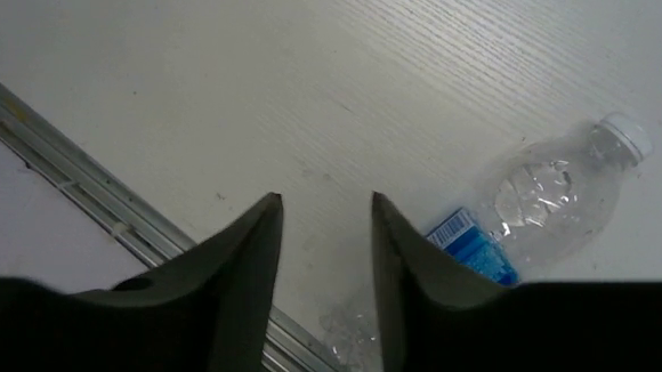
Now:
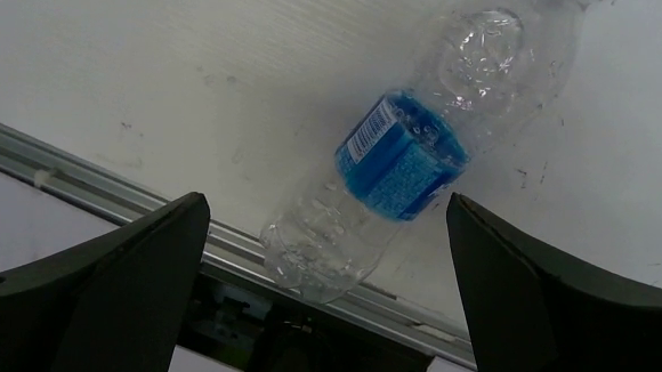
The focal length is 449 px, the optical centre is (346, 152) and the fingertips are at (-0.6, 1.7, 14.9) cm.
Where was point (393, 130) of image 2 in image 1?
[470, 231]
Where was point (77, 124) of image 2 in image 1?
[174, 188]
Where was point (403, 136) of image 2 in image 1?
[478, 237]
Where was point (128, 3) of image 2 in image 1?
[263, 103]
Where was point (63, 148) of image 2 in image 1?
[153, 206]
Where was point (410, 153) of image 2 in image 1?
[482, 252]
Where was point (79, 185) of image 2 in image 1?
[145, 244]
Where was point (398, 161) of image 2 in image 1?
[472, 257]
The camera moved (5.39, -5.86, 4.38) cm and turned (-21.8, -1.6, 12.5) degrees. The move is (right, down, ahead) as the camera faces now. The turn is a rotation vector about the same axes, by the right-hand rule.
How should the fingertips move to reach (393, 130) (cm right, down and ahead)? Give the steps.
In image 1: (470, 231)
Lens distortion: small
With the camera's turn undone = (470, 231) rotated by (21.8, 1.6, -12.5) degrees = (481, 28)
Shift in y = 28 − 130 = -102 px
Pixels from centre = 28 − 152 = -124 px
Depth = (focal length × move down − pixels from centre × move ahead) ÷ shift = (449 × (-5.86) − (-124) × 4.38) ÷ (-102) = (-2631.14 − (-543.12)) ÷ (-102) = -2088.02 ÷ (-102) = 20.5 cm
Right of the camera = (x − centre x) × depth ÷ focal length = (393 − 346) × 20.5 ÷ 449 = 2.1 cm
Down from the camera = (y − centre y) × depth ÷ focal length = (130 − 152) × 20.5 ÷ 449 = -1.0 cm
From the fingertips = (right, down, depth) − fingertips = (2.1, -1.0, 20.5) − (-0.6, 1.7, 14.9) = (2.7, -2.7, 5.6) cm
If I closed now, would that point be between the fingertips? no
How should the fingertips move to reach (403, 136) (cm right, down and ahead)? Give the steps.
In image 1: (478, 237)
Lens distortion: small
With the camera's turn undone = (478, 237) rotated by (21.8, 1.6, -12.5) degrees = (490, 32)
Shift in y = 32 − 136 = -104 px
Pixels from centre = 32 − 152 = -120 px
Depth = (focal length × move down − pixels from centre × move ahead) ÷ shift = (449 × (-5.86) − (-120) × 4.38) ÷ (-104) = (-2631.14 − (-525.6)) ÷ (-104) = -2105.54 ÷ (-104) = 20.2 cm
Right of the camera = (x − centre x) × depth ÷ focal length = (403 − 346) × 20.2 ÷ 449 = 2.6 cm
Down from the camera = (y − centre y) × depth ÷ focal length = (136 − 152) × 20.2 ÷ 449 = -0.7 cm
From the fingertips = (right, down, depth) − fingertips = (2.6, -0.7, 20.2) − (-0.6, 1.7, 14.9) = (3.2, -2.4, 5.3) cm
If I closed now, would that point be between the fingertips? no
